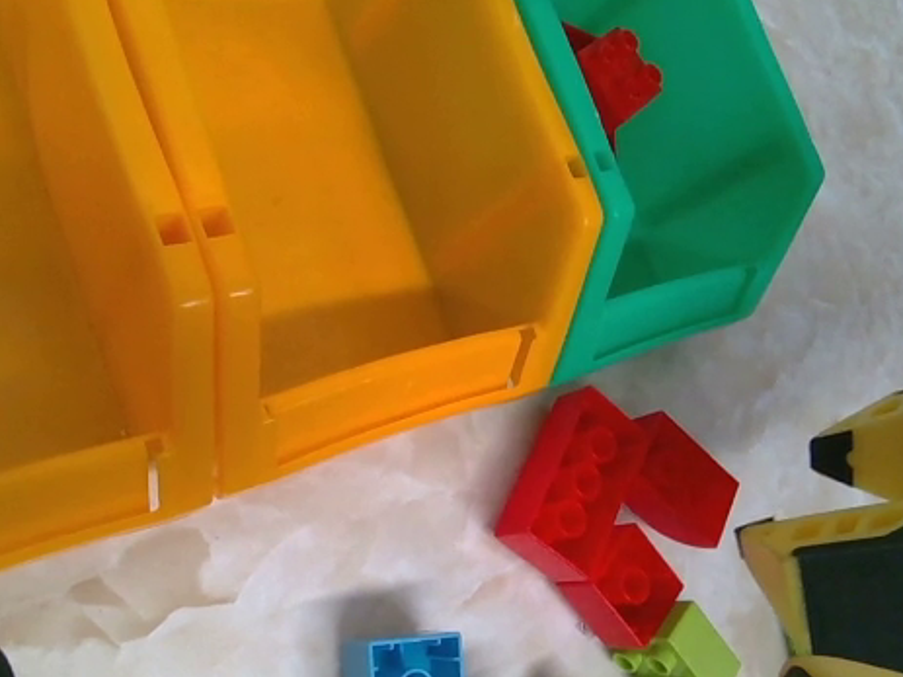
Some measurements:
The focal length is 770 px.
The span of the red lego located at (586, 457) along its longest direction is seven centimetres.
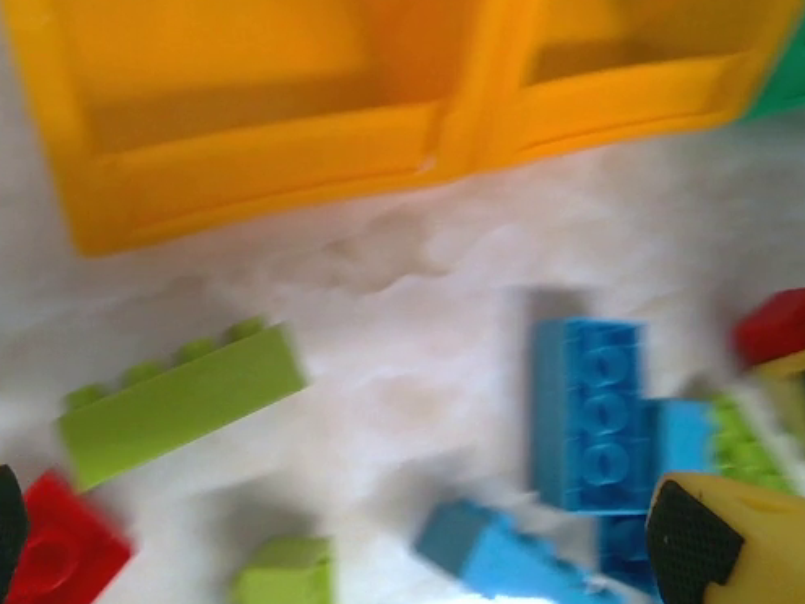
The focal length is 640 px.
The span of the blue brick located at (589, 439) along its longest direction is six centimetres.
